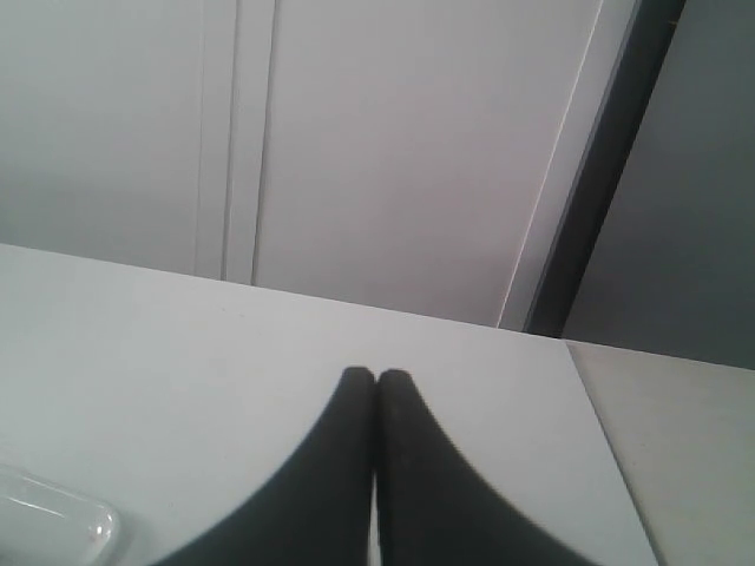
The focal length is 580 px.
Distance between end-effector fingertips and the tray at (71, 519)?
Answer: 42.0 cm.
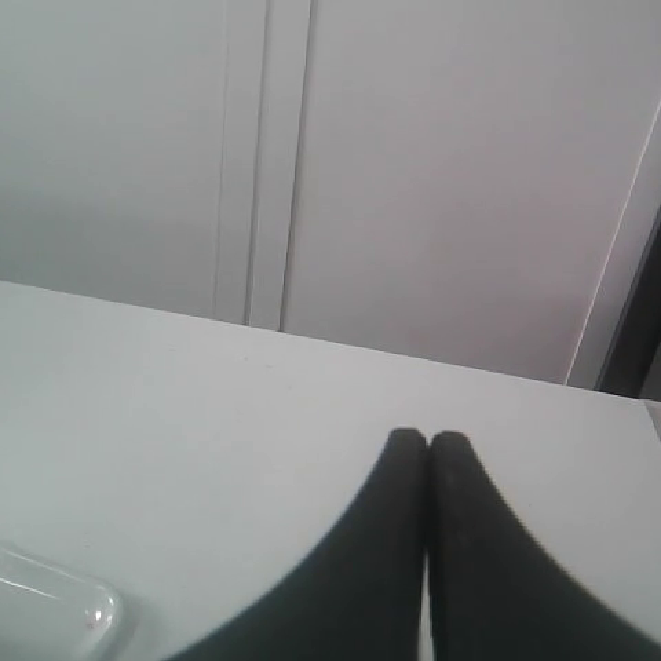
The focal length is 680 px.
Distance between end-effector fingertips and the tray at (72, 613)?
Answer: 41.3 cm.
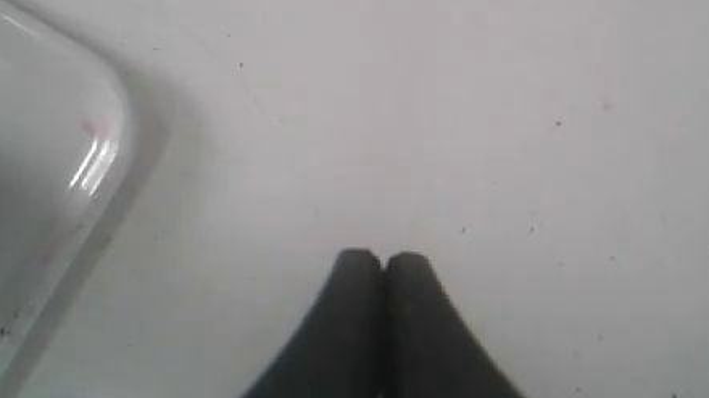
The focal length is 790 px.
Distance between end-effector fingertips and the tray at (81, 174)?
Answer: 19.5 cm.
